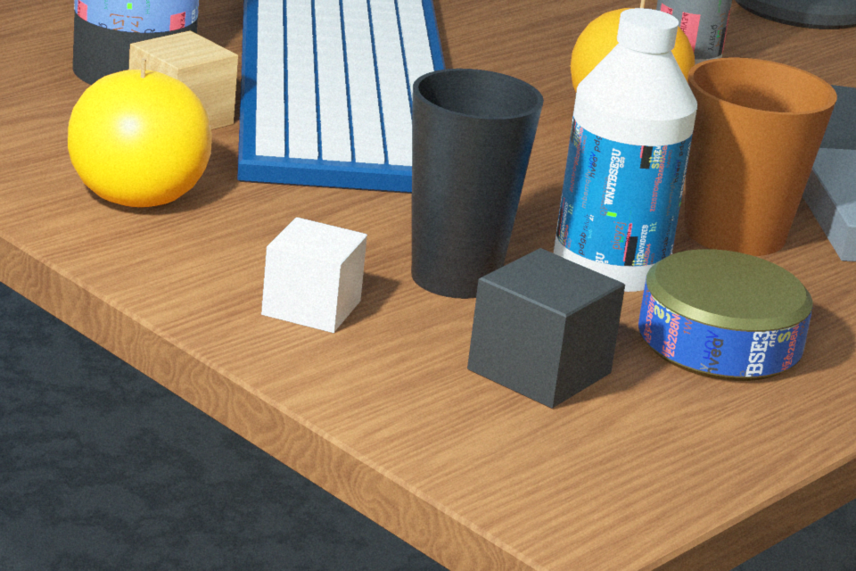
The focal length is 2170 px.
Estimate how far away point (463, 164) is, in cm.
108.6
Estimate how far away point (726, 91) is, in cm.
123.3
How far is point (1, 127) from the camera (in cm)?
126.2
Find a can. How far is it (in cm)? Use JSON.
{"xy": [725, 314], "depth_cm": 106.5}
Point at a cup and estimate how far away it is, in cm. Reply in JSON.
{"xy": [752, 151], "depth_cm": 117.3}
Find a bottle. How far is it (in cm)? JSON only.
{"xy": [628, 154], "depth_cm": 112.0}
